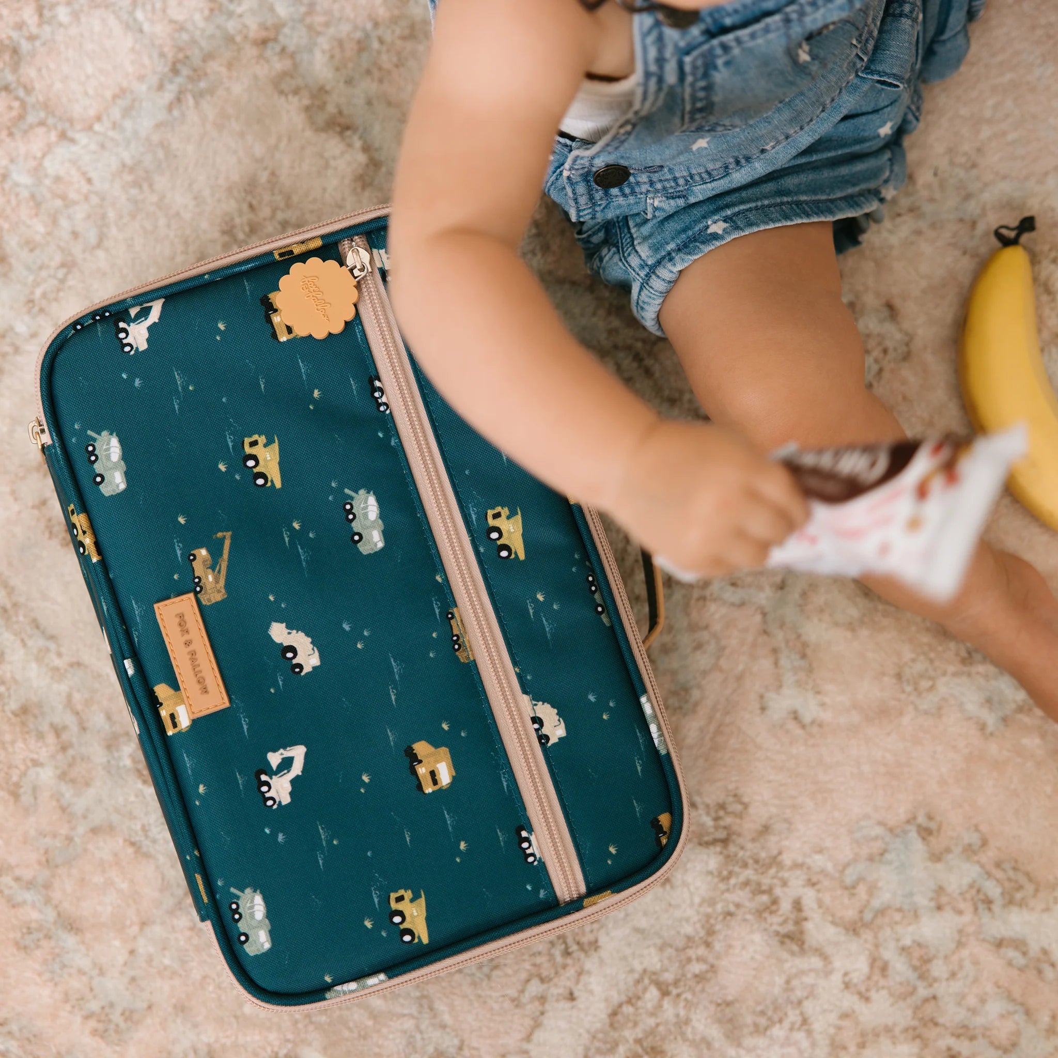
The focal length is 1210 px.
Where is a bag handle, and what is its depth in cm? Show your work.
Location: (653, 598)
Opposite edges: (649, 551), (653, 641)
Apparent size = sqrt((653 - 649)^2 + (641 - 551)^2) = 90 px
Physical size ≈ 4.4 cm
Distance = focal length * physical size / apparent size = 1210 * 4.4 / 90 = 59.2 cm
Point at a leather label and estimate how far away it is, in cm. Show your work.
Location: (191, 655)
Opposite edges: (172, 599), (211, 712)
Apparent size = sqrt((211 - 172)^2 + (712 - 599)^2) = 120 px
Physical size ≈ 5.3 cm
Distance = focal length * physical size / apparent size = 1210 * 5.3 / 120 = 53.4 cm
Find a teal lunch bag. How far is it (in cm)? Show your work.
Location: (347, 627)
Opposite edges: (163, 278), (512, 945)
Apparent size = sqrt((512 - 163)^2 + (945 - 278)^2) = 753 px
Physical size ≈ 33.5 cm
Distance = focal length * physical size / apparent size = 1210 * 33.5 / 753 = 53.8 cm
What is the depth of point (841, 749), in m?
0.61
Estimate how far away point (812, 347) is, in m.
0.52
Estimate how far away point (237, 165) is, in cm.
62.1
